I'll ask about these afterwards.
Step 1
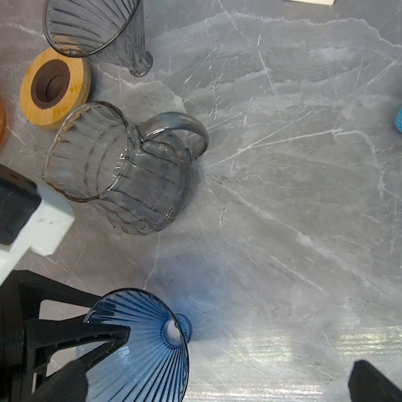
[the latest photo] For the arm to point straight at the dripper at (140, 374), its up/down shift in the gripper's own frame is 11.7cm down.
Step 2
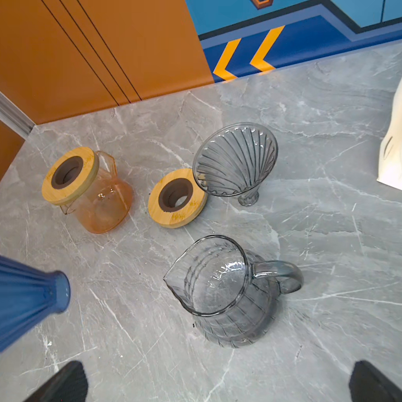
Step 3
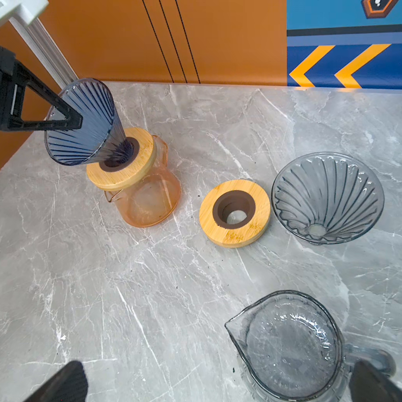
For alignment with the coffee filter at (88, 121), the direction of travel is left.
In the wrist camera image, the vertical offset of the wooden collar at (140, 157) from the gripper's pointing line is 0.7cm up.
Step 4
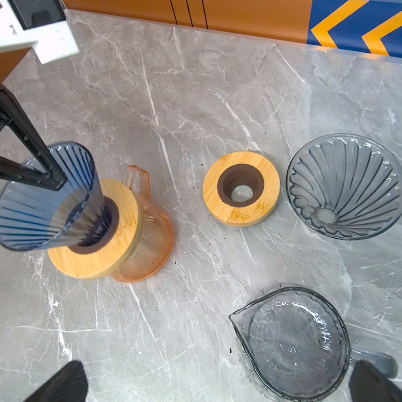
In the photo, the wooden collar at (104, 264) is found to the left of the gripper.
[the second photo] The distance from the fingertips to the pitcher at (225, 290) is 24.6cm.
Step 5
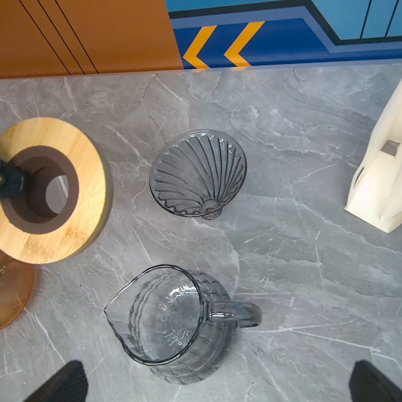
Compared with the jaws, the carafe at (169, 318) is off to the left.
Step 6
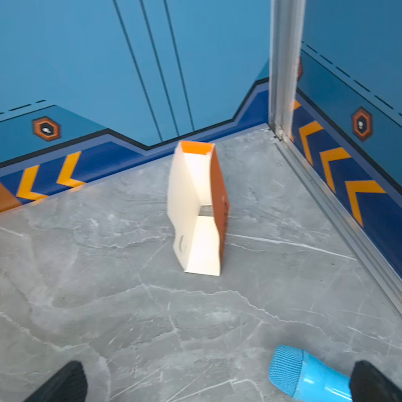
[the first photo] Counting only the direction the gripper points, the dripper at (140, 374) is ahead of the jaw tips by 8.2cm.
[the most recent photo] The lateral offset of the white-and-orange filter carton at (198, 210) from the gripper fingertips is 3.6cm to the left.
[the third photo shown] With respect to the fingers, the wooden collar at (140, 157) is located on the left.
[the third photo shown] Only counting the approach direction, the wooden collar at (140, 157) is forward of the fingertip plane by 28.2cm.
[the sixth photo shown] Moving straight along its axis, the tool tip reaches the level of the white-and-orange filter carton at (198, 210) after 35.8cm.
